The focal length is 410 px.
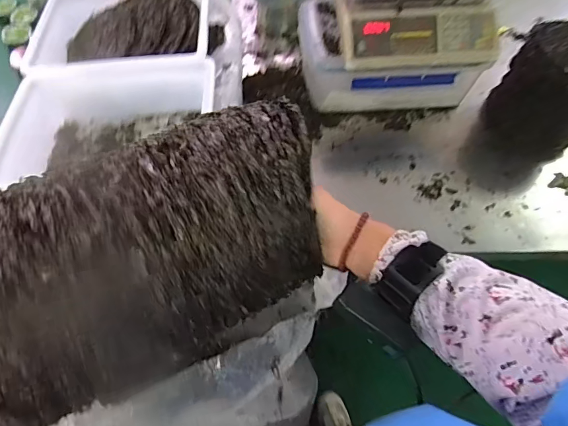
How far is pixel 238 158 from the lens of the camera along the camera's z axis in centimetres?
34.1

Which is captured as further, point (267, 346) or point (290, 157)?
point (267, 346)

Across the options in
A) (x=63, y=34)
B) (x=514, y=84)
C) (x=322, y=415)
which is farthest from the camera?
(x=322, y=415)

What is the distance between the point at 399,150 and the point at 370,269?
746 mm

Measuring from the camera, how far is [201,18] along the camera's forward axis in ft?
2.760

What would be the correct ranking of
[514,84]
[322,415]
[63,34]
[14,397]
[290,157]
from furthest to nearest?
[322,415], [514,84], [63,34], [290,157], [14,397]

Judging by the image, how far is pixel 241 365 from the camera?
631 mm

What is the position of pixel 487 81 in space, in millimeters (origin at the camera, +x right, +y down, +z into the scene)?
(537, -351, 1157)

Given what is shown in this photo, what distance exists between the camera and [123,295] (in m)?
0.294

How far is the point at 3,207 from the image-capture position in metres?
0.297

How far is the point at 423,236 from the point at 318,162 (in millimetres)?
706

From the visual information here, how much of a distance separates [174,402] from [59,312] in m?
0.402

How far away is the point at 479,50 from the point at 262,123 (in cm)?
80.8

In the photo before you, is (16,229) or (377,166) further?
(377,166)

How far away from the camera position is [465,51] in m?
0.976

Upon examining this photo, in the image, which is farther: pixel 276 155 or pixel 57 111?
pixel 57 111

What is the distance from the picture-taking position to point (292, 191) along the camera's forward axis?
0.353 metres

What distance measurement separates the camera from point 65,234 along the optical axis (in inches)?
11.24

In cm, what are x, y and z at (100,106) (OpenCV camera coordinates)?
(-38.2, -22.1, 81.8)

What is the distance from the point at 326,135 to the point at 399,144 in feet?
0.612

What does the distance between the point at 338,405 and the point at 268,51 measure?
1.128 metres

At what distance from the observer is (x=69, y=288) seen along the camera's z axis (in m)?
0.278

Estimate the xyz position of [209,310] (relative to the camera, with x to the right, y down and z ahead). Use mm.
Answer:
(-62, 80, 337)
